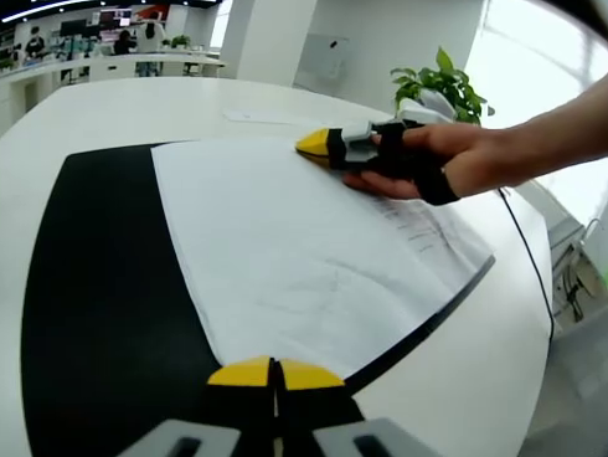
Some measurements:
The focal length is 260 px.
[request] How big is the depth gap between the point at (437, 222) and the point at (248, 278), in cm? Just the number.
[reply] 14.4
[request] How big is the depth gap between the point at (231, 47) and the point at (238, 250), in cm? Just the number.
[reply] 214.2
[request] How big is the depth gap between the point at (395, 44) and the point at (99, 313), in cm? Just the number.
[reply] 210.8
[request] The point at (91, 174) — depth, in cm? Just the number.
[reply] 19.2
